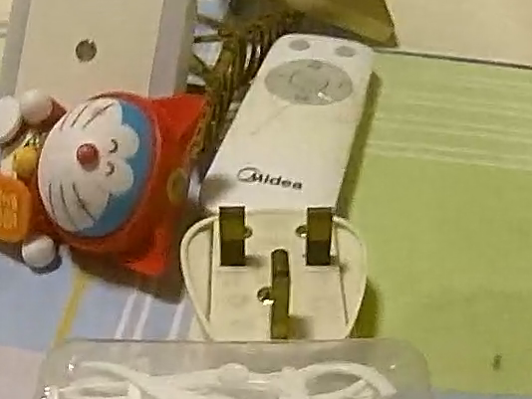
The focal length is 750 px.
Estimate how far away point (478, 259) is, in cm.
22.1
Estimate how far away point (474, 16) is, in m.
0.33
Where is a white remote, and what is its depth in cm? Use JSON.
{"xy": [289, 141], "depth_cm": 23.7}
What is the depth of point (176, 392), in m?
0.14
